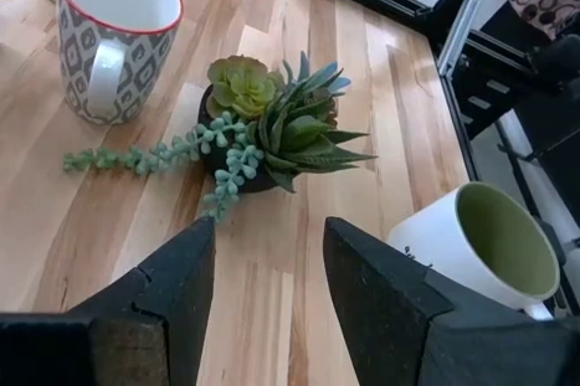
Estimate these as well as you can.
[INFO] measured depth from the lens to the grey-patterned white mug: 24.7 cm.
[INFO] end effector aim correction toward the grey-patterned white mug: 8.7 cm to the left, 4.9 cm up.
